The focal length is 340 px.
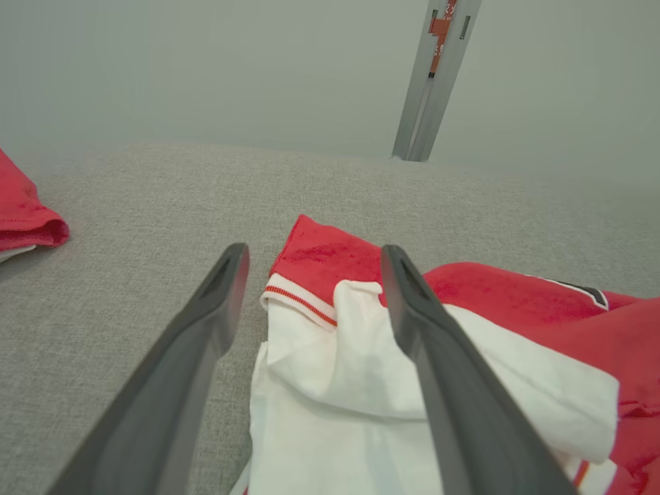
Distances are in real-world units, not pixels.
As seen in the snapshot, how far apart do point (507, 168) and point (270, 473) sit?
29.58 inches

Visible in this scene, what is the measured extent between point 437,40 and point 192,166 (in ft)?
1.616

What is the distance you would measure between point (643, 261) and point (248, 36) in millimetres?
604

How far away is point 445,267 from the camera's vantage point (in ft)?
0.664

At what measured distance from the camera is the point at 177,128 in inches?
25.35

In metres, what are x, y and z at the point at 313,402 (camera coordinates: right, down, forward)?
(-0.008, 0.069, 0.152)

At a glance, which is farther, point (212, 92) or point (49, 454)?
point (212, 92)

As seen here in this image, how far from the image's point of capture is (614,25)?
1.823ft

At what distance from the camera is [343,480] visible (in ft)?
0.438

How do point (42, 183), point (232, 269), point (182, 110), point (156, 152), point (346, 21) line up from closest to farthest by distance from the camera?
point (232, 269), point (42, 183), point (156, 152), point (346, 21), point (182, 110)

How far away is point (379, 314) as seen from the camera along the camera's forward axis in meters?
0.161

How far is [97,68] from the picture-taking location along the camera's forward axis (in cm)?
56.3

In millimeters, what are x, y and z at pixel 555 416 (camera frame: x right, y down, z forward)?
(80, 60, 125)

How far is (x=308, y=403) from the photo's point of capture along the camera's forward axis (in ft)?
0.497

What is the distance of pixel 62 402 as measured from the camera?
5.56 inches

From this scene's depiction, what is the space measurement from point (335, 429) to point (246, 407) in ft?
0.135

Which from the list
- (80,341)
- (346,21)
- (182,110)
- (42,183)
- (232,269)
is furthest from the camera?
(182,110)

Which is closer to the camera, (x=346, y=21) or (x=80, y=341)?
(x=80, y=341)

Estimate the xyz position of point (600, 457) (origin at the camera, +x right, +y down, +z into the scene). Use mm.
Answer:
(95, 74, 122)

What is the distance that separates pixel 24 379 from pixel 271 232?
16.0 cm

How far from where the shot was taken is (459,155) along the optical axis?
27.59 inches

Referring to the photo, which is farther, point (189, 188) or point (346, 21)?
point (346, 21)

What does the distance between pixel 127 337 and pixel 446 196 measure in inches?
11.04
